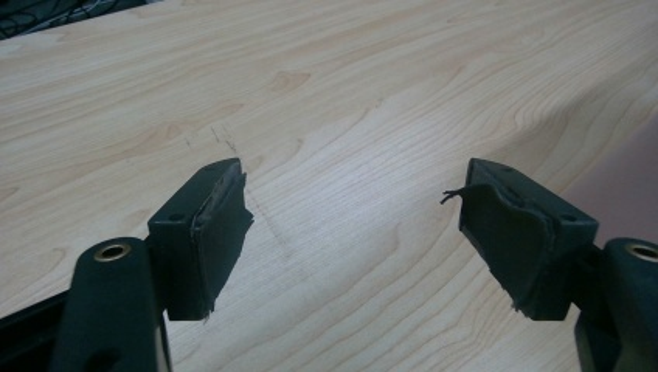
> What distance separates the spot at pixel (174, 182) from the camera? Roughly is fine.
I'd say 23 centimetres.
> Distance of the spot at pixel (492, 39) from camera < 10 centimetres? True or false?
false
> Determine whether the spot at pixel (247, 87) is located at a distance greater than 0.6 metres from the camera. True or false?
false
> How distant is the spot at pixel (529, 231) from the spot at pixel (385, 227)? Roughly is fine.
They're about 15 centimetres apart.
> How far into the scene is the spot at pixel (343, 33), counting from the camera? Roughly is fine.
Its depth is about 34 centimetres.
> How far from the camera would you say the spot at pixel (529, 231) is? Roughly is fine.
I'd say 7 centimetres.
